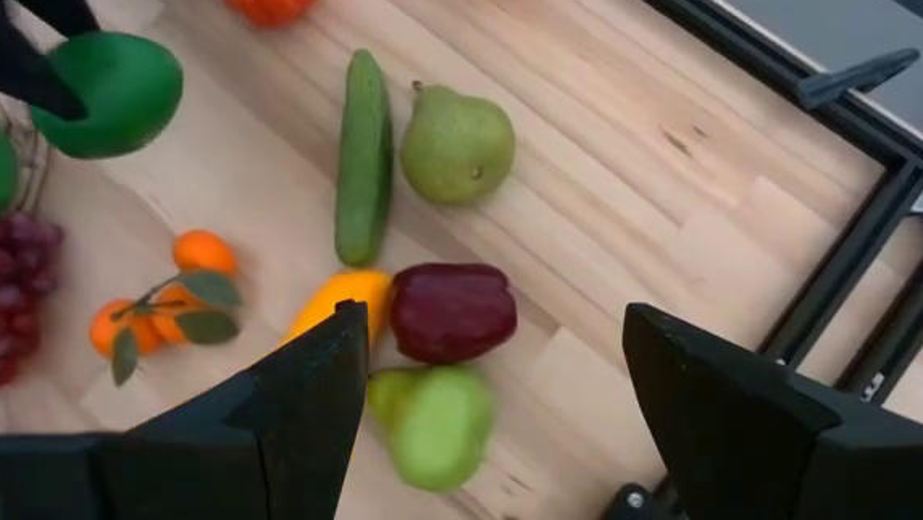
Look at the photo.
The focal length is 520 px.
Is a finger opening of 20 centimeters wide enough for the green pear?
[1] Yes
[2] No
1
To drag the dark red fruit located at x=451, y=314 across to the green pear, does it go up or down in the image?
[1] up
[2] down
1
